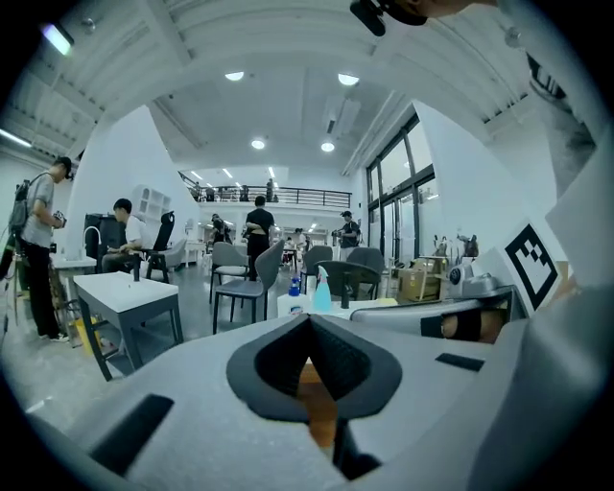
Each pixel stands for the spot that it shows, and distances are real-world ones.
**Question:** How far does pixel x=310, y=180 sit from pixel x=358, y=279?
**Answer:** 19.7 ft.

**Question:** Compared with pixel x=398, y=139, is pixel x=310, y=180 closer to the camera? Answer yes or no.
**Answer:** No.

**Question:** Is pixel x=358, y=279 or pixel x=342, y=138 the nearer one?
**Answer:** Pixel x=358, y=279.

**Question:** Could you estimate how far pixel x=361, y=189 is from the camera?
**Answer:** 18.0 ft.

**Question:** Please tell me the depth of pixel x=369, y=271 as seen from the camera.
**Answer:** 3.0 ft.

